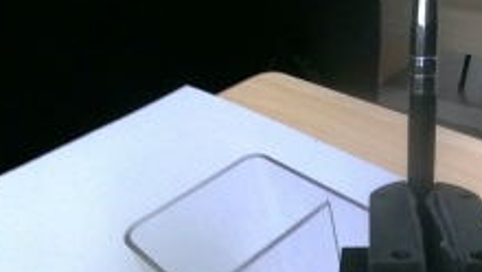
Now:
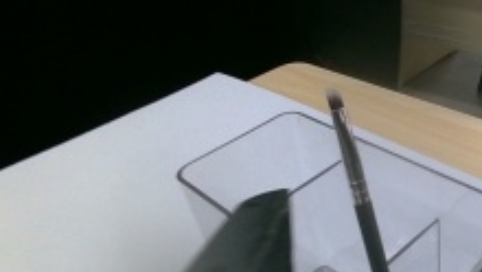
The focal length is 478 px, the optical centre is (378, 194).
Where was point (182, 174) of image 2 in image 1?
[131, 236]
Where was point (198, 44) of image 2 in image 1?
[169, 49]
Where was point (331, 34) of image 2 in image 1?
[309, 35]
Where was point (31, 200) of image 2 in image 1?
out of view
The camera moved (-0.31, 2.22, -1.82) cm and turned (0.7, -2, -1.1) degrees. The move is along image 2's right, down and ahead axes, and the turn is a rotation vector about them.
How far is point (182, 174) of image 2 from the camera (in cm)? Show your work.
In image 1: (131, 236)
Lens distortion: small
With the camera's turn undone = (131, 236) rotated by (-0.7, 2, 1.1) degrees = (151, 237)
Disparity in y = 237 - 174 = 63 px
Pixels from centre = 237 - 194 = 43 px
Depth = (focal length * move down - pixels from centre * move ahead) / disparity = (478 * 2.22 - 43 * (-1.82)) / 63 = (1061.16 - (-78.26)) / 63 = 1139.42 / 63 = 18.1 cm
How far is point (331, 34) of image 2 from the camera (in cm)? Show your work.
In image 1: (309, 35)
Lens distortion: small
With the camera's turn undone = (309, 35) rotated by (-0.7, 2, 1.1) degrees = (329, 41)
Disparity in y = 41 - 34 = 7 px, too small to triangulate
Depth ≈ 111.4 cm
